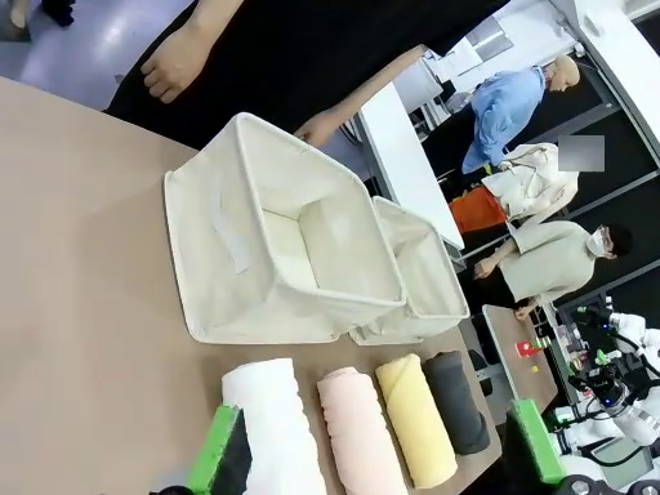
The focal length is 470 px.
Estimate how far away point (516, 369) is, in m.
2.025
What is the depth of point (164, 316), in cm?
44.3
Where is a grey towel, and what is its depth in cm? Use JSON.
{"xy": [446, 380], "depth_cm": 87.2}
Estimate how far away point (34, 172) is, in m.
0.358
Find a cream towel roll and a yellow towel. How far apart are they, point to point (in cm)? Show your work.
Cream towel roll: at (366, 459), depth ≈ 54.3 cm
Yellow towel: at (410, 401), depth ≈ 70.8 cm
Gap in the image plane ≈ 7.4 cm
Depth gap = 70.8 − 54.3 = 16.5 cm
Total distance = √(gap in the image plane² + depth gap²) = √(7.4² + 16.5²) = 18.1 cm
